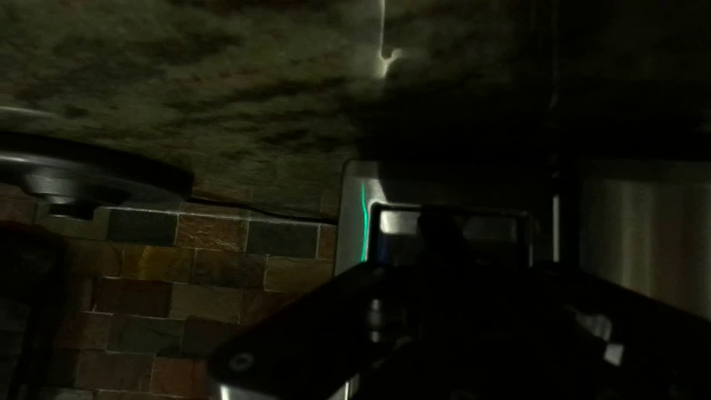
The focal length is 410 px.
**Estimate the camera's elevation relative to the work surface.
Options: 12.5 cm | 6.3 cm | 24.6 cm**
6.3 cm

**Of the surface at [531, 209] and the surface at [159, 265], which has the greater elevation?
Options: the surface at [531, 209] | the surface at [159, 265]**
the surface at [159, 265]

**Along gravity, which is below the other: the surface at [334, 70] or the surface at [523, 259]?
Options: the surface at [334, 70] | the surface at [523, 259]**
the surface at [334, 70]

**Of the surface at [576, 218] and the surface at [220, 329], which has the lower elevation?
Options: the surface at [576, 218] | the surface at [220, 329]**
the surface at [576, 218]

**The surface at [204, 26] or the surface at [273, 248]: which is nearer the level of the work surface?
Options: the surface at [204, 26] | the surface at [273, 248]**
the surface at [204, 26]

